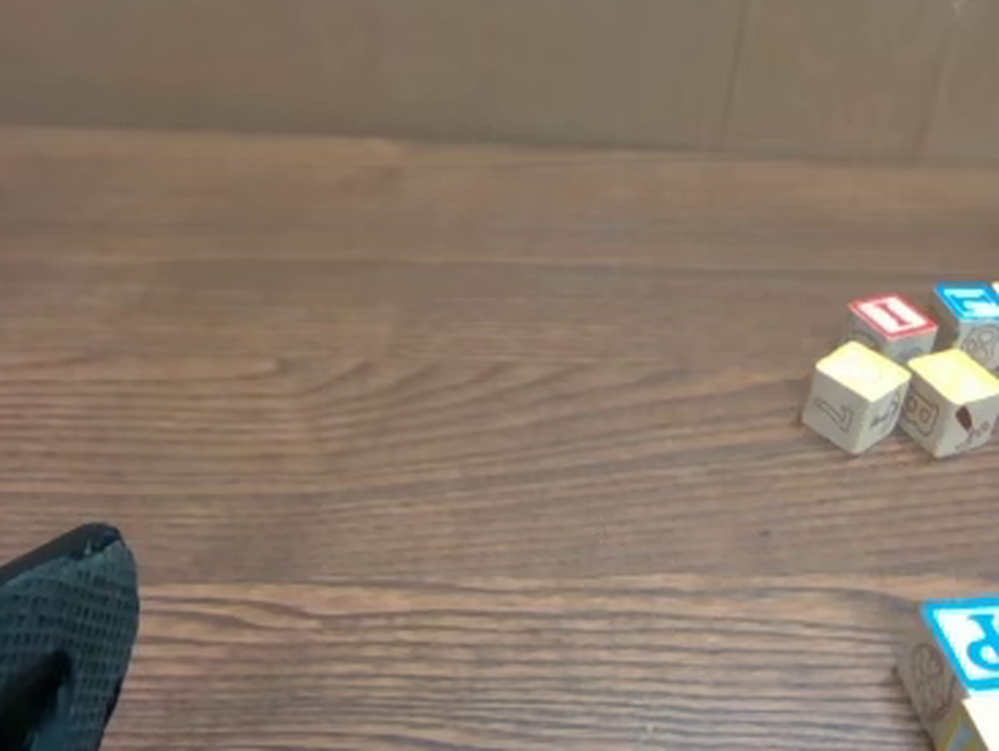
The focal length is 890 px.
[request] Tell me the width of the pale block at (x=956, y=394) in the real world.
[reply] 4.1 cm
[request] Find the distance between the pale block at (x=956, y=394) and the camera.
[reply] 35.4 cm
